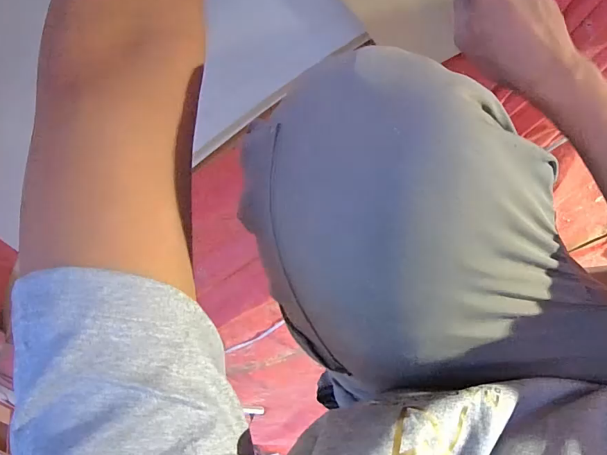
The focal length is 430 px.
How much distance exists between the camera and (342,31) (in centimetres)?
47.3

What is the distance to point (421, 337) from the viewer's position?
0.678 feet

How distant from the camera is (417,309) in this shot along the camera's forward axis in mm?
190

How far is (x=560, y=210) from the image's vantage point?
80.1 centimetres

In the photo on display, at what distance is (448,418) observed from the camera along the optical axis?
0.624 feet

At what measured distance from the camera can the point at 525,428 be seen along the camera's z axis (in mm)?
201

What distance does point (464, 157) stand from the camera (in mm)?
155

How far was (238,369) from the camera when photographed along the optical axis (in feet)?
4.776
